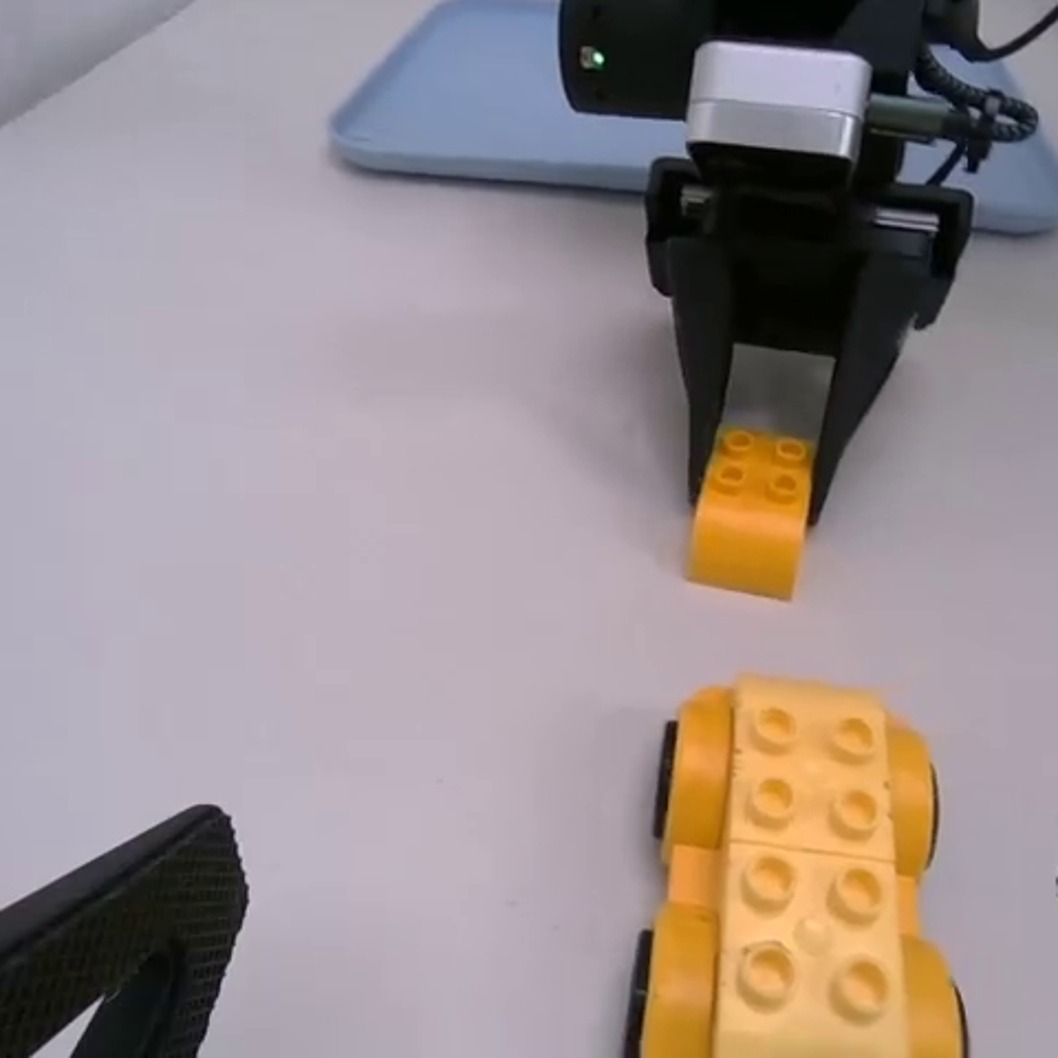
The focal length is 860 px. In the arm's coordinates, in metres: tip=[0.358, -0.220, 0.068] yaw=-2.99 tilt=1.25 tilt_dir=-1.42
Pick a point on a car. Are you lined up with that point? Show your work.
Car: at (810, 882)
Spot straight below the gripper: (656, 1047)
Gap right in the picture ≈ 0.028 m
Gap up in the picture ≈ 0.025 m
Picture right, in the arm's axes = (cos(yaw), sin(yaw)) = (cos(-2.99), sin(-2.99)) = (-0.989, -0.151)
Picture up, in the arm's axes = (-sin(yaw), cos(yaw)) = (0.151, -0.989)
Move = gap right * picture right + gap up * picture up = 0.028 * (-0.989, -0.151) + 0.025 * (0.151, -0.989) = (-0.024, -0.029) m
New position = tip + move = (0.358, -0.220) + (-0.024, -0.029) = (0.334, -0.249) m
Length of the move = sqrt((-0.024)^2 + (-0.029)^2) = 0.038 m
Lined up (within 0.02 m)? 0.038 >= 0.02, so no
